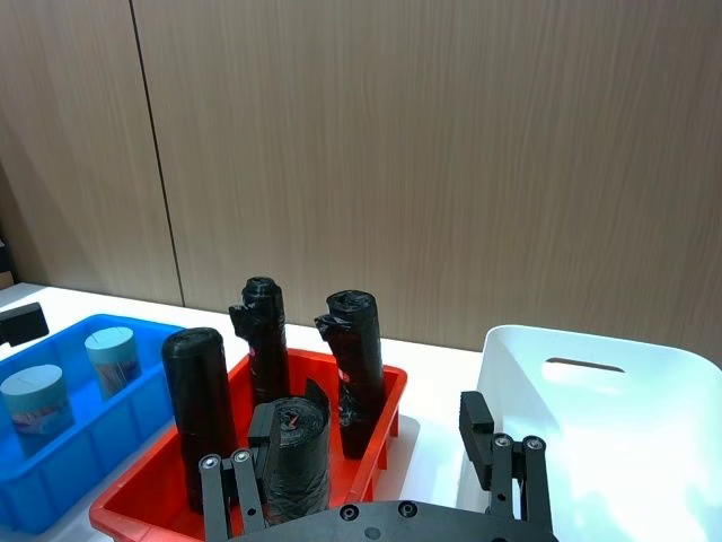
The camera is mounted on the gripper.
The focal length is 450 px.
<question>What's the range from the camera to the cotton swabs @ (112,358) in centimeters? No need to be exact.</question>
<answer>48</answer>
<question>What's the range from the camera to the spot at (292,294) in centimeters? No need to be exact.</question>
<answer>69</answer>
<question>What's the range from the camera to the spot at (98,373) in centimeters? No need to be exact.</question>
<answer>49</answer>
